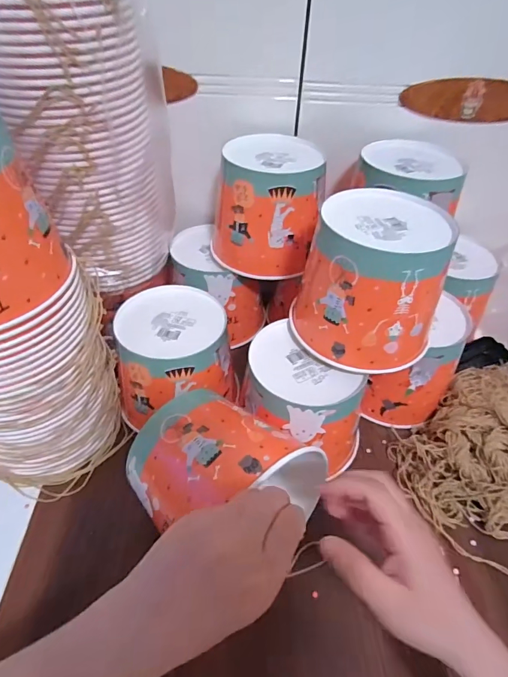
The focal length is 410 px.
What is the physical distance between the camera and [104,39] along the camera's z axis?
36.1 cm

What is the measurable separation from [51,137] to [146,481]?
33.4cm

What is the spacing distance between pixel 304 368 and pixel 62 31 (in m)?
0.38

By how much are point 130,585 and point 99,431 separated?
279mm

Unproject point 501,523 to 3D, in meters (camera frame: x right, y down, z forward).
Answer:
(0.275, 0.205, 0.453)

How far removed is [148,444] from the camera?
1.244 feet

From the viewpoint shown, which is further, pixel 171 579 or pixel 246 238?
pixel 246 238

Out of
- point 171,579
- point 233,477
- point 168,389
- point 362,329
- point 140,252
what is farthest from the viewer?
point 140,252

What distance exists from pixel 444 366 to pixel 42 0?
0.53 m

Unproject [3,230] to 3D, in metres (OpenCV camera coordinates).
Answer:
(-0.191, -0.082, 0.311)

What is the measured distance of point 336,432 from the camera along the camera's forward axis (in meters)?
0.44

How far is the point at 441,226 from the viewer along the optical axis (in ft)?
1.32

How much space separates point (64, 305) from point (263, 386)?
207mm

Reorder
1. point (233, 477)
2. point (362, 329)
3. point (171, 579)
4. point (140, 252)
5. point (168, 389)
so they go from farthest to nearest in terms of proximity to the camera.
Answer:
point (140, 252)
point (168, 389)
point (362, 329)
point (233, 477)
point (171, 579)

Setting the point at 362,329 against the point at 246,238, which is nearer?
the point at 362,329

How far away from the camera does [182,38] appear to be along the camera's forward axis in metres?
0.62

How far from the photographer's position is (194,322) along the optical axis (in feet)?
1.63

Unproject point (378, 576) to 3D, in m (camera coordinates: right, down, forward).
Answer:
(0.077, 0.147, 0.251)

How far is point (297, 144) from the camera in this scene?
0.54m

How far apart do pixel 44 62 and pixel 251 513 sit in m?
0.40

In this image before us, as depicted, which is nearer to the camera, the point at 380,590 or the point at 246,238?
the point at 380,590

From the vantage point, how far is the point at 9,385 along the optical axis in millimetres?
389

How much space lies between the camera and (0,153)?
298mm
